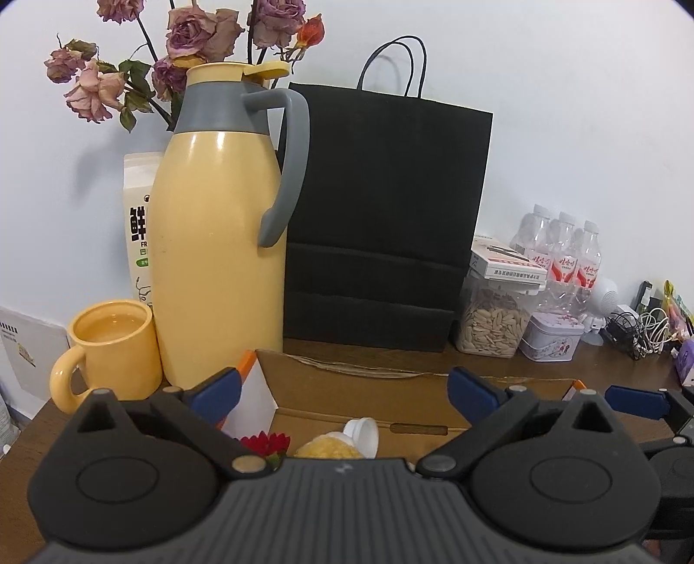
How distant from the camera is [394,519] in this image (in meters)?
0.045

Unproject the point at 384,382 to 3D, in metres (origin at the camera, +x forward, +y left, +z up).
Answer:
(0.274, -0.034, -0.080)

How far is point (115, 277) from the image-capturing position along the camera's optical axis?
52.5 cm

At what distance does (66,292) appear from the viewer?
0.536 metres

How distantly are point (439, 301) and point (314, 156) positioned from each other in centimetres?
24.2

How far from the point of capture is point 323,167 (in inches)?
14.49

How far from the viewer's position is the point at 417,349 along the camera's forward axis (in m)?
0.440

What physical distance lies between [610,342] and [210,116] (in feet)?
2.558

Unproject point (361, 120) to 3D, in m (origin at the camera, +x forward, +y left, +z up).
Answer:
(0.350, -0.018, 0.201)

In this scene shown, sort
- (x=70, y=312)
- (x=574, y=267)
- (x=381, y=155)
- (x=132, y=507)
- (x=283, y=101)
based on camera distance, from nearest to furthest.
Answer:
(x=132, y=507) → (x=283, y=101) → (x=381, y=155) → (x=574, y=267) → (x=70, y=312)

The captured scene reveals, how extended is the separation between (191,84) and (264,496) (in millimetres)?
297

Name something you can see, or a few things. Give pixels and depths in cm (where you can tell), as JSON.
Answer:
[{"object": "yellow mug", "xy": [113, 347], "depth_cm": 23.4}, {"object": "black paper bag", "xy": [382, 217], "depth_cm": 38.7}, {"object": "small white cup", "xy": [362, 434]}, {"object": "yellow thermos jug", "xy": [217, 243], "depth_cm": 24.2}, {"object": "small tin", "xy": [551, 343], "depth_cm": 42.2}, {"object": "open cardboard box", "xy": [391, 382], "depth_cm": 27.5}]

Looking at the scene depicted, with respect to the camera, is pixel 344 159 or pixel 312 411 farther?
pixel 344 159

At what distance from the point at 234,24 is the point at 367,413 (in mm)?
405

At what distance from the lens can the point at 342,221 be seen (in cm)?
39.0

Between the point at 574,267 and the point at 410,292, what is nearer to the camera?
the point at 410,292

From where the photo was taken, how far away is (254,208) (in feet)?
0.810

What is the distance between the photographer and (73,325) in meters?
0.240
